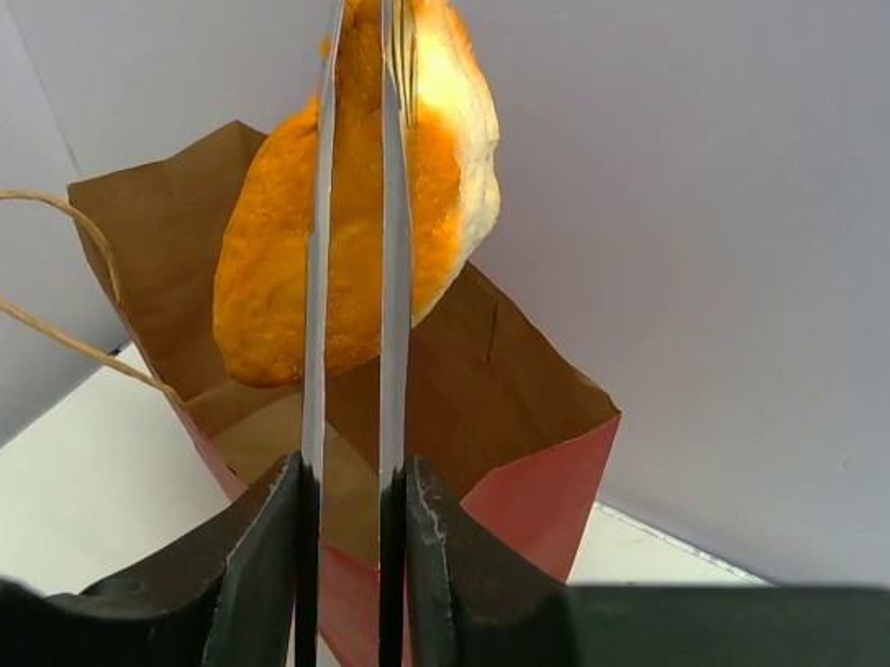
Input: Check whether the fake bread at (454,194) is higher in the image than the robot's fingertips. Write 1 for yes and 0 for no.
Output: 1
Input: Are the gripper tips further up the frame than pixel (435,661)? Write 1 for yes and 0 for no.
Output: 1
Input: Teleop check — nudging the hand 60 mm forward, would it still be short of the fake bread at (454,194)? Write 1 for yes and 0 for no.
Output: 1
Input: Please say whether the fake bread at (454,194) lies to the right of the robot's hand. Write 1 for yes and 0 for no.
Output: 1
